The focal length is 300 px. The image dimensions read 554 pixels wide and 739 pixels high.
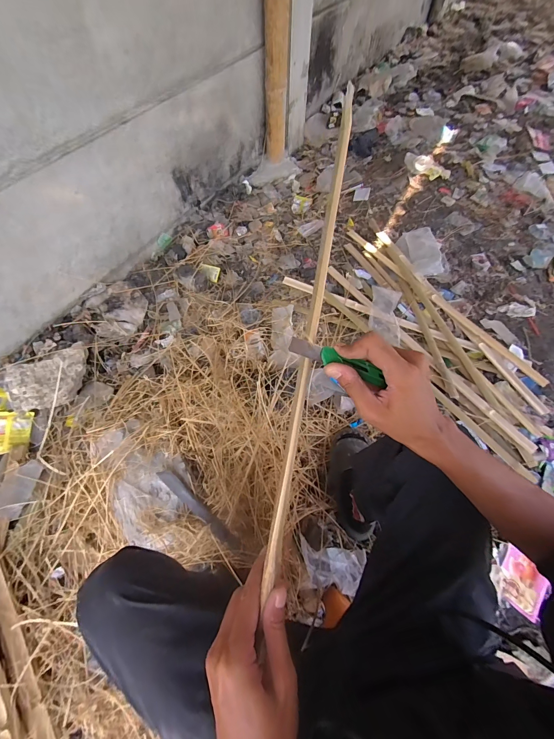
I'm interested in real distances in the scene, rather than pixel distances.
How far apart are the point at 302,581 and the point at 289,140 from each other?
6.095 feet

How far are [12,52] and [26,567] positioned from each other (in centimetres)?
116.2

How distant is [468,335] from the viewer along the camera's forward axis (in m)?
1.055

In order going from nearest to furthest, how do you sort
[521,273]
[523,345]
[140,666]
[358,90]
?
[140,666], [523,345], [521,273], [358,90]

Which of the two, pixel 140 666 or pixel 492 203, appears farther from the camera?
pixel 492 203

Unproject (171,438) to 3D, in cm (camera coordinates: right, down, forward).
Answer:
(-28.2, 18.3, 80.5)

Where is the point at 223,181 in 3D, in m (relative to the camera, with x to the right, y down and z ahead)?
(-0.246, -0.863, 1.387)

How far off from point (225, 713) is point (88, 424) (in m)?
0.859

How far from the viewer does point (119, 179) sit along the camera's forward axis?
1001 mm

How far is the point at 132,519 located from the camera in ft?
2.408

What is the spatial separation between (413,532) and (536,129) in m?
2.116

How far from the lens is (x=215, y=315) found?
1.134m

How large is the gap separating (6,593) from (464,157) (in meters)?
2.316

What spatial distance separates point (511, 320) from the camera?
1075 millimetres

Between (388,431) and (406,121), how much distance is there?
200.2cm

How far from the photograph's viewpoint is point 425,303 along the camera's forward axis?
113.2cm

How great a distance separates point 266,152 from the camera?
1.514m

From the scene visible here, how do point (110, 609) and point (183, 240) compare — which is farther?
point (183, 240)

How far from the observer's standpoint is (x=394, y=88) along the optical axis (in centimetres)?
180.5

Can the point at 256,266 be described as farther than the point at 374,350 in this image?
Yes

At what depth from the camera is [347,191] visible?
1.434 meters

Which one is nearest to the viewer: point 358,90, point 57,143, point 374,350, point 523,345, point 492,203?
point 374,350

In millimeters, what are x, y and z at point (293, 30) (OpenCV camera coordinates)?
(68, -1382, 1235)
